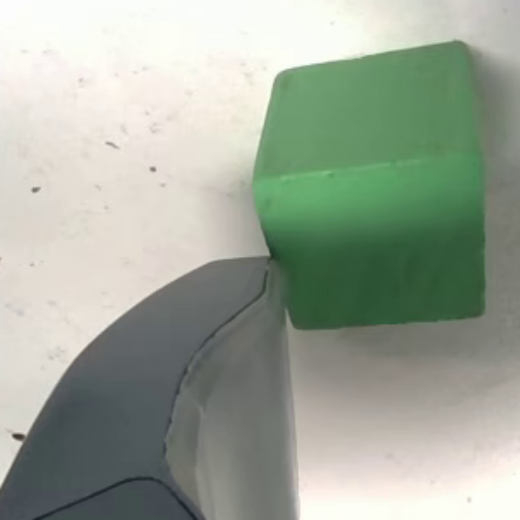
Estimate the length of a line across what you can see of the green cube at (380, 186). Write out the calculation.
Physical size: about 3.7 cm
Endpoints: (255, 197), (481, 178)
Size in the image = sqrt((481 - 255)^2 + (197 - 178)^2) = 227 px
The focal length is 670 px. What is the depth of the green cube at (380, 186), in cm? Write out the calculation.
Depth = focal length * physical size / size in the image = 670 * 3.7 / 227 = 10.9 cm
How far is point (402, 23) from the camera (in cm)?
13.1
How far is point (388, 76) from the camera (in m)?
0.127
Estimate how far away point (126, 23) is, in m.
0.138
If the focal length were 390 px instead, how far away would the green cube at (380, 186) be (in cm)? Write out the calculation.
Depth = focal length * physical size / size in the image = 390 * 3.7 / 227 = 6.4 cm
